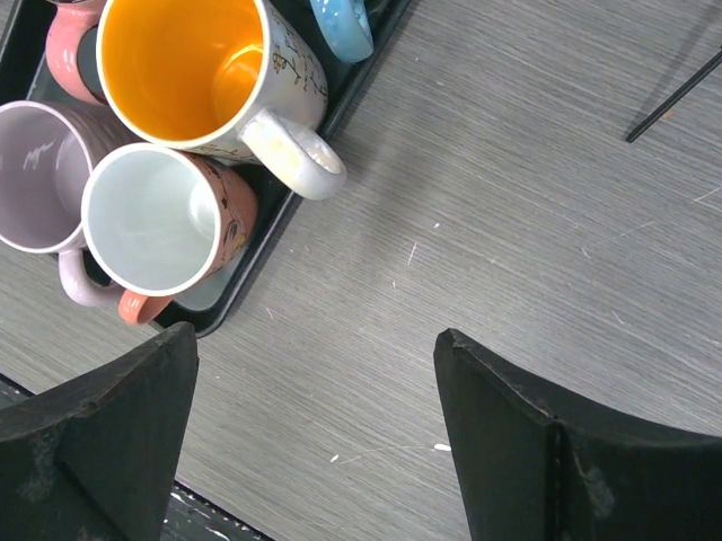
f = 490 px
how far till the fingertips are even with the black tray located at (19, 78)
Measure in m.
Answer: 0.266 m
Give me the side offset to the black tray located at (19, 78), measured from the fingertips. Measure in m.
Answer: 0.226 m to the left
